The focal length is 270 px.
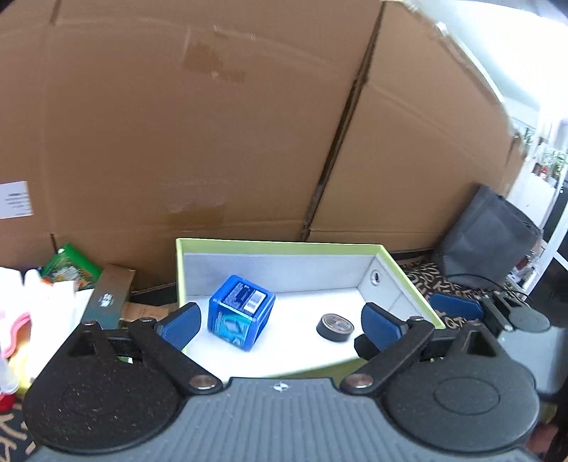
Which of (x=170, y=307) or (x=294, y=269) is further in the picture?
(x=294, y=269)

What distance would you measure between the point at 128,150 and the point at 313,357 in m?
0.29

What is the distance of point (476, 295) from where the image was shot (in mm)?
503

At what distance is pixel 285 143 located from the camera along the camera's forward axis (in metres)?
0.28

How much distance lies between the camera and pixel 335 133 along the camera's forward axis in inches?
12.08

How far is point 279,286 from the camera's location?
342mm

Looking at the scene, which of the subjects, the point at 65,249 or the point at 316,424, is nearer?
the point at 316,424

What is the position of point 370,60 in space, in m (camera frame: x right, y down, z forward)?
(0.107, -0.215, 0.250)

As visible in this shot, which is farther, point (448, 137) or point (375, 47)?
point (448, 137)

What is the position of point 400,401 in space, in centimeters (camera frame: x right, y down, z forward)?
(2.7, 3.6, 4.6)

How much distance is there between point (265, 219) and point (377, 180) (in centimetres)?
18.0

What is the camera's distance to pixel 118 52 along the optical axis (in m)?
0.15

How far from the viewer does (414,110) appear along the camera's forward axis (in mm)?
317

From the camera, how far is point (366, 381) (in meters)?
0.06

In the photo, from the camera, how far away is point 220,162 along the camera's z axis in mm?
263

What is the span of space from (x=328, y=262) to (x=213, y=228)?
15.6cm

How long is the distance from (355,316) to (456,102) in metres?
0.41

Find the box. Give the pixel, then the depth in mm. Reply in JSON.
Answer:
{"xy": [284, 246], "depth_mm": 307}
